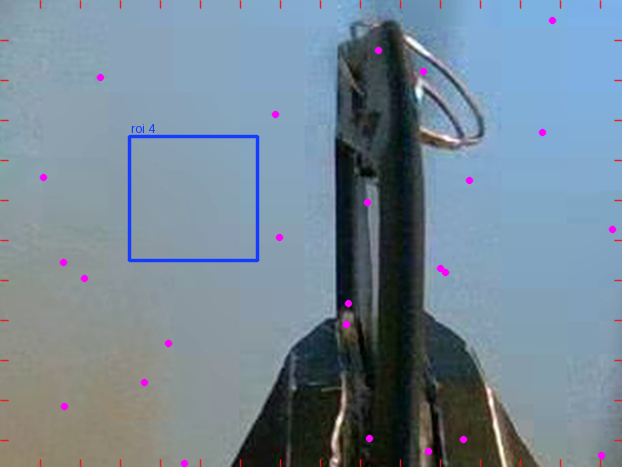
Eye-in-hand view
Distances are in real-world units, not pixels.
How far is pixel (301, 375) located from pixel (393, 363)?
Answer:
1.6 cm
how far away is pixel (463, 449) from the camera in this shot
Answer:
8.0 cm
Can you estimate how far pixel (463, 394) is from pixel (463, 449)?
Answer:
0.7 cm
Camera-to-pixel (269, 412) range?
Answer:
8.8 cm
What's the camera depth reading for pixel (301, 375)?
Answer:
9.0 cm
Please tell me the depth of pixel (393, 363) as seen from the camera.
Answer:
7.7 cm
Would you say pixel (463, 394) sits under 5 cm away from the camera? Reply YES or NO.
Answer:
NO
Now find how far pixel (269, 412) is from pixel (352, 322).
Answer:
1.5 cm
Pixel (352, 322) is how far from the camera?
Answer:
9.5 cm
